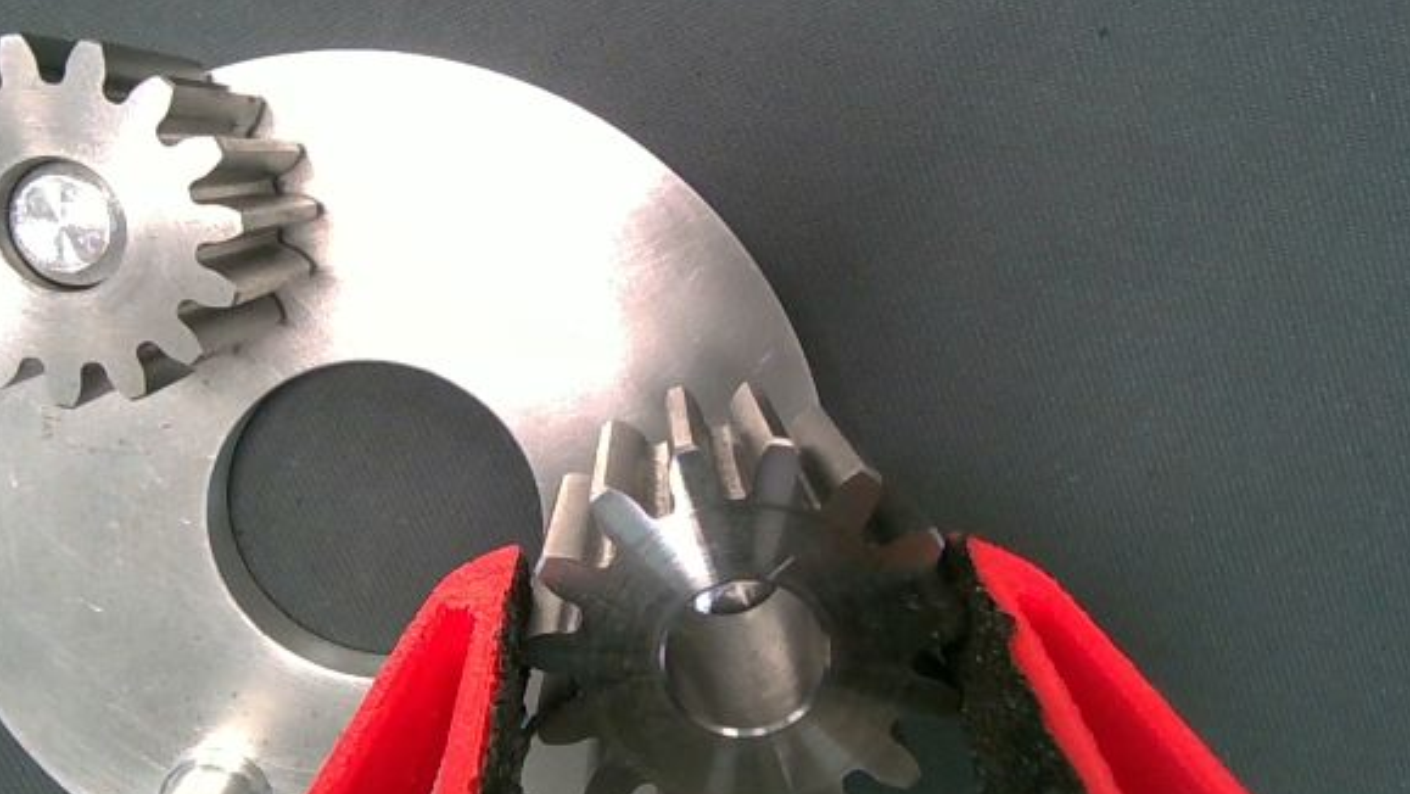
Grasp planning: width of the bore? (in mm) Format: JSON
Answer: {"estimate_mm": 12}
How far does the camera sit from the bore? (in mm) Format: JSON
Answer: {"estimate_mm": 103}
